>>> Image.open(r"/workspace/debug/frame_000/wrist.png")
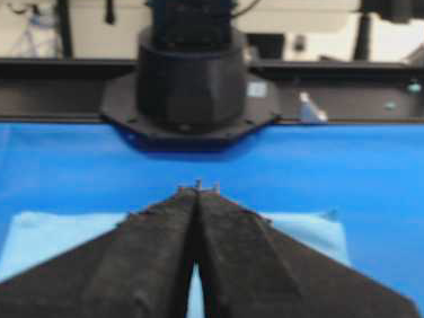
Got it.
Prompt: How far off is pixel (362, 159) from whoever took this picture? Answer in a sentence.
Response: From where the picture was taken, pixel (362, 159) is about 79.1 cm away.

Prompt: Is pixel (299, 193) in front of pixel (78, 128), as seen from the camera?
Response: yes

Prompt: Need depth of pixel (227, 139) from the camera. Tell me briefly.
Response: Pixel (227, 139) is at a depth of 79.5 cm.

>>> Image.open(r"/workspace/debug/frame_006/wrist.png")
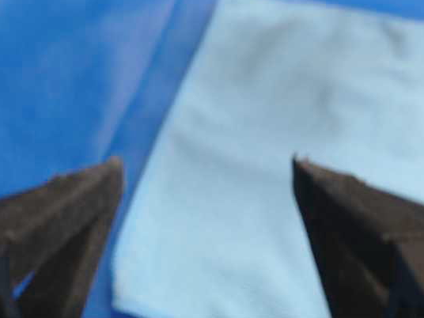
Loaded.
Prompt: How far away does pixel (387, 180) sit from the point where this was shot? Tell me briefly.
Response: The depth of pixel (387, 180) is 32.9 cm.

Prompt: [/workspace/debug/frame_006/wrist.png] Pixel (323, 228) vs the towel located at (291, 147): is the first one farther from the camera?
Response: no

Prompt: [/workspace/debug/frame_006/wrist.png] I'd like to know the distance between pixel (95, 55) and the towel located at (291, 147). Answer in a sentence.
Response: The distance from pixel (95, 55) to the towel located at (291, 147) is 18.0 cm.

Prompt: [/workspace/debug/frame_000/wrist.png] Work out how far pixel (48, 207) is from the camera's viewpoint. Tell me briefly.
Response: The camera depth at pixel (48, 207) is 15.5 cm.

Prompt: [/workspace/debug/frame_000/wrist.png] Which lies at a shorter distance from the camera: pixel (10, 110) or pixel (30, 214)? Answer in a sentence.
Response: In the comparison between pixel (10, 110) and pixel (30, 214), the closer to the camera is pixel (30, 214).

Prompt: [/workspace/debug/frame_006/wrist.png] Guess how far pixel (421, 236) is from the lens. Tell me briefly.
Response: The distance between the lens and pixel (421, 236) is 9.5 cm.

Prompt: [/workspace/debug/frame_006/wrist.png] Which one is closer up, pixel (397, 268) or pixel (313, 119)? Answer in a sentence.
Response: From the camera's viewpoint, the closer of pixel (397, 268) and pixel (313, 119) is pixel (397, 268).

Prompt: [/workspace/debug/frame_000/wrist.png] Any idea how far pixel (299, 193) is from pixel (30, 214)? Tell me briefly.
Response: Going straight from pixel (299, 193) to pixel (30, 214) covers 59.6 cm.

